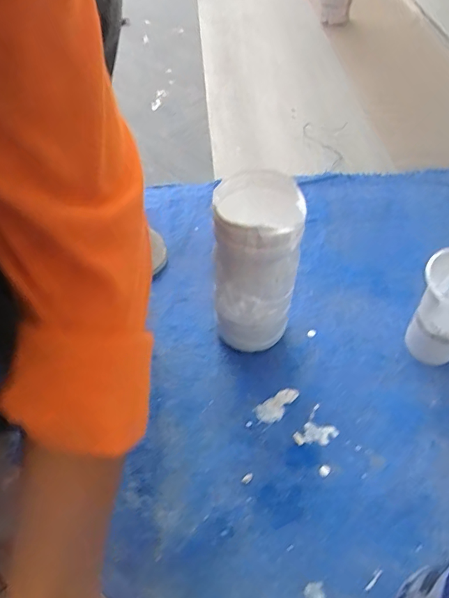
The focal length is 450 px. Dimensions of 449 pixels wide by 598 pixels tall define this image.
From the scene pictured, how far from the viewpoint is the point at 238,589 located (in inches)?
14.86

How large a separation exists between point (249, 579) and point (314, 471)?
11.1cm

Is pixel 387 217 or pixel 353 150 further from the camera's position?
pixel 353 150

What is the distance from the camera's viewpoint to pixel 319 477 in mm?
431

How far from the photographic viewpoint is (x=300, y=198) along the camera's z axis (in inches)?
15.16

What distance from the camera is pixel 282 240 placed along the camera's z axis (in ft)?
1.200

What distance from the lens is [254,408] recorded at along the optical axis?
1.541 feet

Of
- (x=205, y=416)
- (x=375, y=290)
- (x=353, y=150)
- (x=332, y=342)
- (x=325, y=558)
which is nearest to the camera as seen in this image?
(x=325, y=558)

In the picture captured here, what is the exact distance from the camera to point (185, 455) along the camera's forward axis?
437 millimetres

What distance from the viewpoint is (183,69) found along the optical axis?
97.5 cm

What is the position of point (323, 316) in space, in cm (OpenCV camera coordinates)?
(12.3, 2.2, 55.1)

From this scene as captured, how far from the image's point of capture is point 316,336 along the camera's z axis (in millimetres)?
535

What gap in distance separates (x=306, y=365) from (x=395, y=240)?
0.264 m

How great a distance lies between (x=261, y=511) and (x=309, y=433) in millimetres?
89

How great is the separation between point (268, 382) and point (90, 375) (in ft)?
0.938

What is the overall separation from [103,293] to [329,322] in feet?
1.229

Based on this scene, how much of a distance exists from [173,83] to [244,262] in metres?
0.712

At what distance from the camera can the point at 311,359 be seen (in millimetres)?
514

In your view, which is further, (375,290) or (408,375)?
(375,290)

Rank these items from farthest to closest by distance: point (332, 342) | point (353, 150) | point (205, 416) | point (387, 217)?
1. point (353, 150)
2. point (387, 217)
3. point (332, 342)
4. point (205, 416)

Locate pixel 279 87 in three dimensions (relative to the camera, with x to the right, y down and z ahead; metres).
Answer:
(0.113, -0.432, 0.910)

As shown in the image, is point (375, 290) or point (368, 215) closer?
point (375, 290)

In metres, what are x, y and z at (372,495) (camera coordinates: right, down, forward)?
(0.141, 0.187, 0.424)
